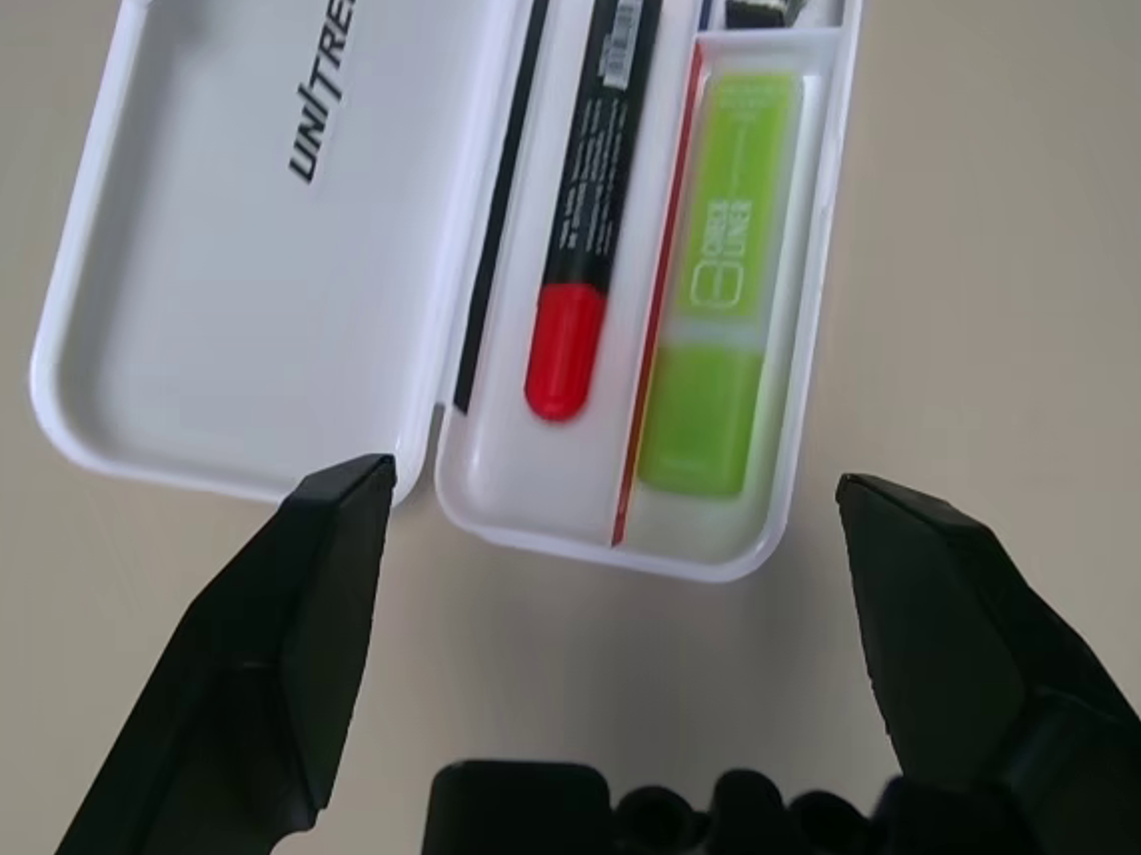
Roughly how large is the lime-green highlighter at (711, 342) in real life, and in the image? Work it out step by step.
True size ≈ 10.8 cm
Opposite edges: (687, 494), (755, 72)
Size in pixels = √((755 - 687)² + (494 - 72)²) = 427 px
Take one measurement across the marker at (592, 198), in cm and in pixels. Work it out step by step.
True size ≈ 1.6 cm
Opposite edges: (560, 193), (623, 204)
Size in pixels = √((623 - 560)² + (204 - 193)²) = 64 px
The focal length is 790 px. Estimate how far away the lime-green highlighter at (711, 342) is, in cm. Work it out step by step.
Distance = focal length · true size / size in pixels = 790 · 10.8 / 427 = 20.0 cm
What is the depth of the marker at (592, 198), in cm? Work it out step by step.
Distance = focal length · true size / size in pixels = 790 · 1.6 / 64 = 19.8 cm
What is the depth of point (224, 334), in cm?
16.7
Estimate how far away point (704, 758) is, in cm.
18.2
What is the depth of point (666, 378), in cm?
18.9
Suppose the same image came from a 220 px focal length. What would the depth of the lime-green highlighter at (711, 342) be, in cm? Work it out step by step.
Distance = focal length · true size / size in pixels = 220 · 10.8 / 427 = 5.6 cm
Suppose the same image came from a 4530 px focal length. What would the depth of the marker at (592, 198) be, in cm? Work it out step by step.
Distance = focal length · true size / size in pixels = 4530 · 1.6 / 64 = 113.2 cm
